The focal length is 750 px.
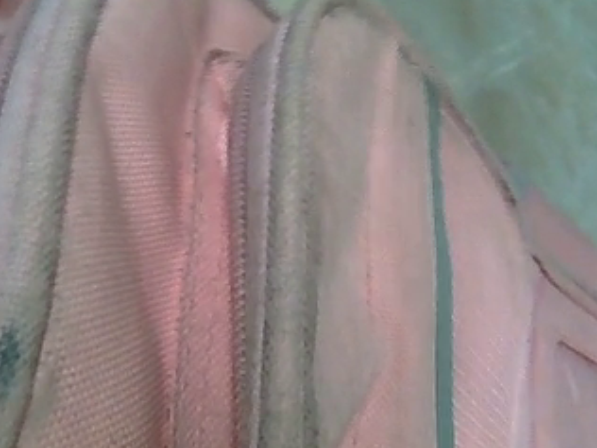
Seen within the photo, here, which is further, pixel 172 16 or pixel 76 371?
pixel 172 16

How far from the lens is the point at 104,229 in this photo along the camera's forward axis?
0.308 ft

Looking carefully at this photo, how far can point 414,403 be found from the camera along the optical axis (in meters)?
0.132

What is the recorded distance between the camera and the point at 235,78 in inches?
4.76

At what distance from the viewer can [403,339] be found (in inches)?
5.26

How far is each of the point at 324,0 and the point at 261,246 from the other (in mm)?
53

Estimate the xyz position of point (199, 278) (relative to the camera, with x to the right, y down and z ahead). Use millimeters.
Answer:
(-14, 8, 103)

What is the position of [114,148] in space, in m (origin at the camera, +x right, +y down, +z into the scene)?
(-0.025, -0.010, 0.100)

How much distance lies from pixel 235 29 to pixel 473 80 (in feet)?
1.109

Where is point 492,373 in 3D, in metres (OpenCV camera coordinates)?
(0.041, 0.032, 0.159)

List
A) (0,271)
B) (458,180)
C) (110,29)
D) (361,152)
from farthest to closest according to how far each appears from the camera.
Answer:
(458,180) → (361,152) → (110,29) → (0,271)

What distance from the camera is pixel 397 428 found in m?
0.125

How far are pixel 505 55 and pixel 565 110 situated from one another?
61 millimetres

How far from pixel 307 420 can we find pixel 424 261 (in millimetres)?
68

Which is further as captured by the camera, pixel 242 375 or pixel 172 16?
pixel 172 16

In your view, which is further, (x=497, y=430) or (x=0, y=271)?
(x=497, y=430)

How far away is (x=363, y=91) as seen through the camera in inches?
5.41

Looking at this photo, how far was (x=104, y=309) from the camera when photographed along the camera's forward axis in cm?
9.0

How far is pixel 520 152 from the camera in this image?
1.483ft

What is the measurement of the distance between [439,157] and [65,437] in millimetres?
107

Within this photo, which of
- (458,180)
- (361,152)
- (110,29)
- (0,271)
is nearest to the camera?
(0,271)

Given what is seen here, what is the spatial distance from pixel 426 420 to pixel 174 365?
5.6cm

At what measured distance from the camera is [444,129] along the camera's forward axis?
0.168 metres
